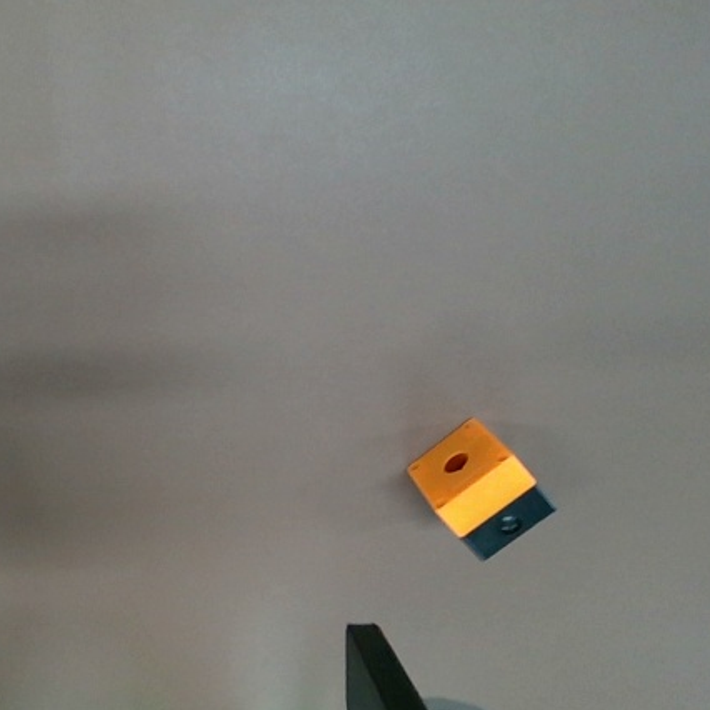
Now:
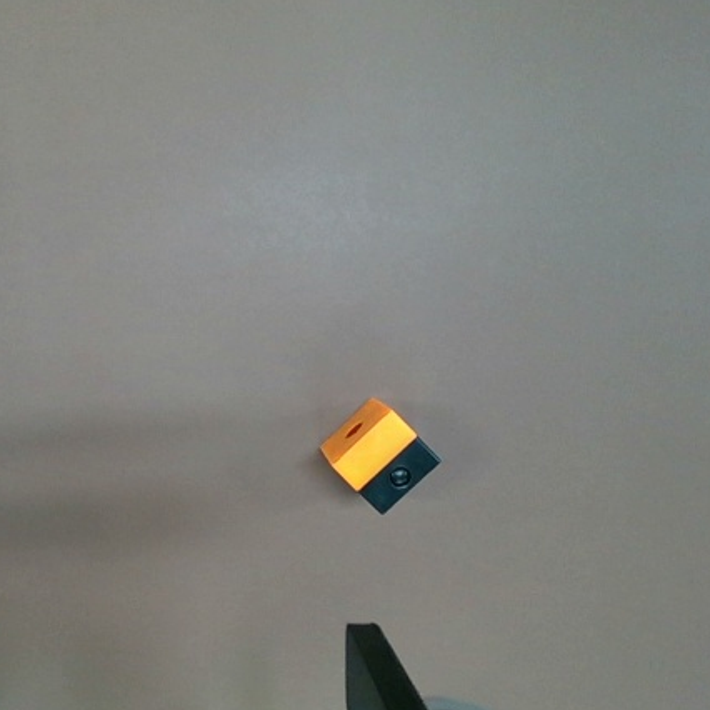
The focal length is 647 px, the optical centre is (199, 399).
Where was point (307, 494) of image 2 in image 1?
[386, 516]
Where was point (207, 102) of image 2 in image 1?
[318, 46]
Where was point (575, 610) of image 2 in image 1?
[645, 630]
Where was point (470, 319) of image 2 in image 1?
[598, 334]
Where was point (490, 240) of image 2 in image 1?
[640, 244]
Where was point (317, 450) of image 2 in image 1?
[403, 472]
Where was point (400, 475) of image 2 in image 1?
[509, 522]
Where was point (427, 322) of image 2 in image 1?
[548, 336]
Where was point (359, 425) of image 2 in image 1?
[463, 458]
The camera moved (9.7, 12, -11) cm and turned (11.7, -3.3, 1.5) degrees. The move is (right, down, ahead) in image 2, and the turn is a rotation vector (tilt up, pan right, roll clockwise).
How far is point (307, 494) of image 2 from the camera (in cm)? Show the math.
Same point in image 1: (386, 516)
Lens distortion: small
Corrected for the turn = (386, 516) rotated by (-11.7, 3.3, -1.5) degrees = (445, 658)
Shift in y = 658 - 494 = 164 px
Pixels from centre = 658 - 399 = 259 px
Depth = (focal length * move down - pixels from centre * move ahead) / shift = (647 * 12 - 259 * (-11)) / 164 = (7764 - (-2849)) / 164 = 10613 / 164 = 64.7 cm
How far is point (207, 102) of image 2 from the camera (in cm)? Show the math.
Same point in image 1: (318, 46)
Lens distortion: small
Corrected for the turn = (318, 46) rotated by (-11.7, 3.3, -1.5) degrees = (338, 196)
Shift in x = 338 - 207 = 131 px
Pixels from centre = 338 - 199 = 139 px
Depth = (focal length * move right - pixels from centre * move ahead) / shift = (647 * 9.7 - 139 * (-11)) / 131 = (6275.9 - (-1529)) / 131 = 7804.9 / 131 = 59.6 cm
